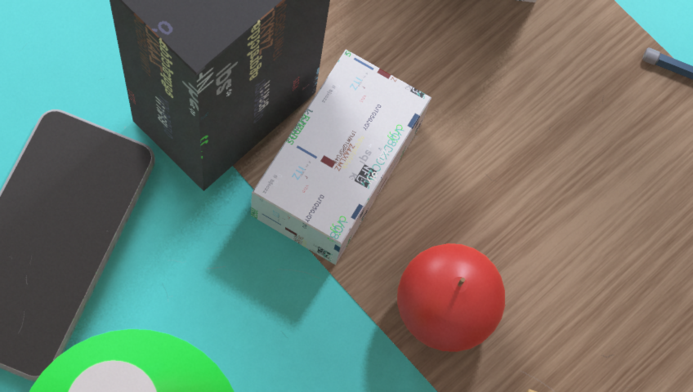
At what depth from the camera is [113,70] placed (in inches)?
30.57

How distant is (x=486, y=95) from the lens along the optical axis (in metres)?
0.793

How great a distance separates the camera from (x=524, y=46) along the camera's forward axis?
2.648 ft

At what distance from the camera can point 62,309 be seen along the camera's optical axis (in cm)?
71.5

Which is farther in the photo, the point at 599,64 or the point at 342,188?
the point at 599,64

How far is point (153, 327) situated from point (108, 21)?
0.203m

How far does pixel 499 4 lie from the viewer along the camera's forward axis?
2.677 feet

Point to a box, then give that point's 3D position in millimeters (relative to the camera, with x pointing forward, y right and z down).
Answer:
[339,156], at (723, -4, -23)

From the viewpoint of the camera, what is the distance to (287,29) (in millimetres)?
649

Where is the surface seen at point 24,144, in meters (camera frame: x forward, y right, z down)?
(0.755, -0.197, -0.031)

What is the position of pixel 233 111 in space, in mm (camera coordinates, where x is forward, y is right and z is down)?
(682, -63, -47)

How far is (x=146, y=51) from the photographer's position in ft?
2.075

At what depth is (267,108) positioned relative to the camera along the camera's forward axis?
0.727 metres

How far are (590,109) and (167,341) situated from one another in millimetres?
406

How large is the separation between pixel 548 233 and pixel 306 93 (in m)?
0.174

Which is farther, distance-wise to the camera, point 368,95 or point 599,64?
point 599,64
